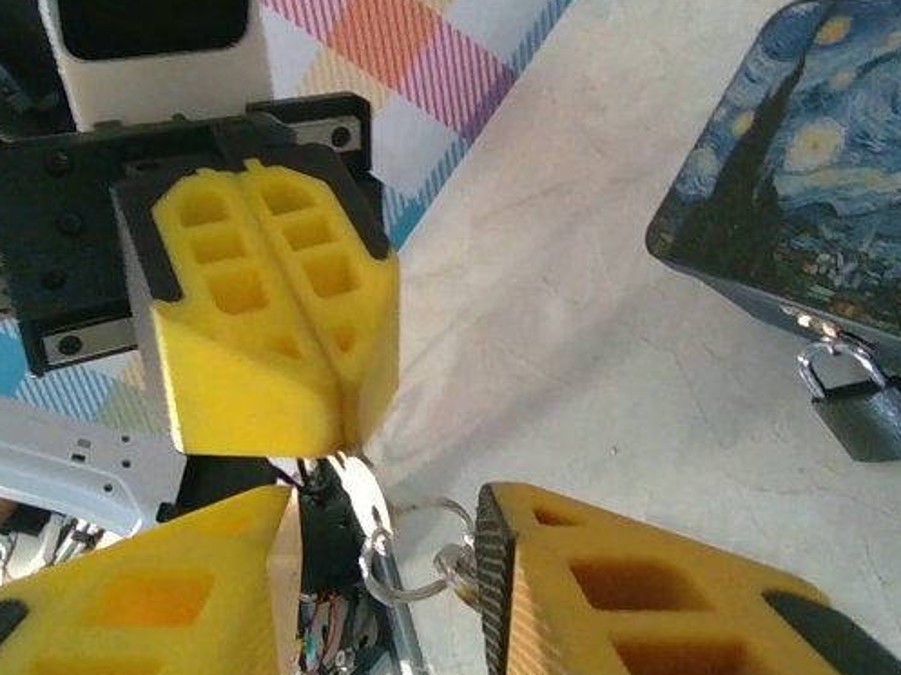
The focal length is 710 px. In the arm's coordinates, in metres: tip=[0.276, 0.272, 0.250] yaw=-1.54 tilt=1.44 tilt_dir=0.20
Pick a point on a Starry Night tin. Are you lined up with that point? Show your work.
Starry Night tin: pixel (838, 182)
Where the gripper would land if it went straight down: below the image
Error right in the image ≈ 0.060 m
Error up in the image ≈ 0.162 m
Image right, in the arm's axes = (cos(yaw), sin(yaw)) = (cos(-1.54), sin(-1.54)) = (0.031, -1.000)
Image up, in the arm's axes = (-sin(yaw), cos(yaw)) = (1.000, 0.031)
Move = error right * image right + error up * image up = 0.060 * (0.031, -1.000) + 0.162 * (1.000, 0.031) = (0.164, -0.055) m
Target = tip + move = (0.276, 0.272) + (0.164, -0.055) = (0.440, 0.217) m
Length of the move = sqrt(0.164^2 + (-0.055)^2) = 0.173 m
Lined up (within 0.02 m)? 0.173 >= 0.02, so no
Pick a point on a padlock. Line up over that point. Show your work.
Padlock: pixel (869, 409)
Where the gripper would land if it went straight down: below the image
Error right in the image ≈ 0.017 m
Error up in the image ≈ 0.115 m
Image right, in the arm's axes = (cos(yaw), sin(yaw)) = (cos(-1.54), sin(-1.54)) = (0.031, -1.000)
Image up, in the arm's axes = (-sin(yaw), cos(yaw)) = (1.000, 0.031)
Move = error right * image right + error up * image up = 0.017 * (0.031, -1.000) + 0.115 * (1.000, 0.031) = (0.116, -0.013) m
Target = tip + move = (0.276, 0.272) + (0.116, -0.013) = (0.392, 0.259) m
Length of the move = sqrt(0.116^2 + (-0.013)^2) = 0.117 m
Lined up to begin with (within 0.02 m)? 0.117 >= 0.02, so no
